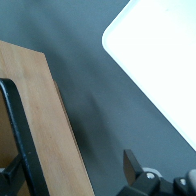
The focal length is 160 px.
The handle at <14, 114>: how do the jaws need to move on all three axes to get there? (Unit: metres)
Answer: Left by 0.048 m; up by 0.043 m; back by 0.021 m
